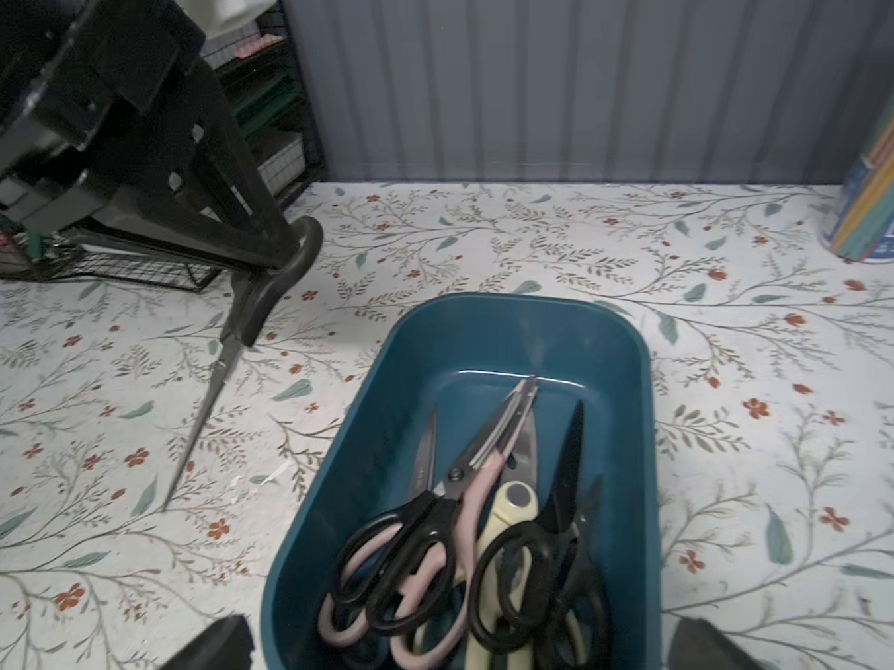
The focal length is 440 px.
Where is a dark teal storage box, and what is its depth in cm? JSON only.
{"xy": [469, 342], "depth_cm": 33.9}
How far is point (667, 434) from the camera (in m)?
0.312
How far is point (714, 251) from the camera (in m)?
0.445
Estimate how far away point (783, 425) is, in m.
0.306
